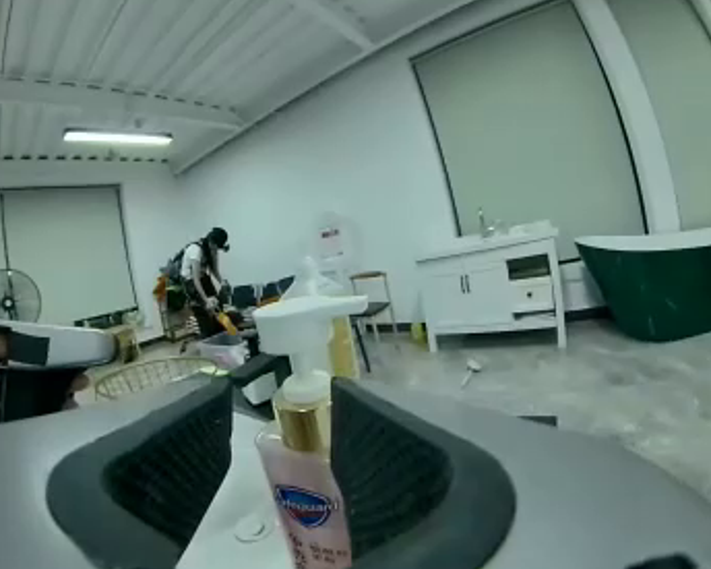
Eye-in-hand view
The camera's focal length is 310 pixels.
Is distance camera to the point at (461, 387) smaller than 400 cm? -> yes
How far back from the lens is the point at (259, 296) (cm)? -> 397.3 cm
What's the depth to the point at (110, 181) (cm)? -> 361.8 cm
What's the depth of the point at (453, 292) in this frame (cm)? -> 237.9 cm
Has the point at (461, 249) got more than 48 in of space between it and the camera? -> yes
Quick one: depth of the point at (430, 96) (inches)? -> 104.0 in
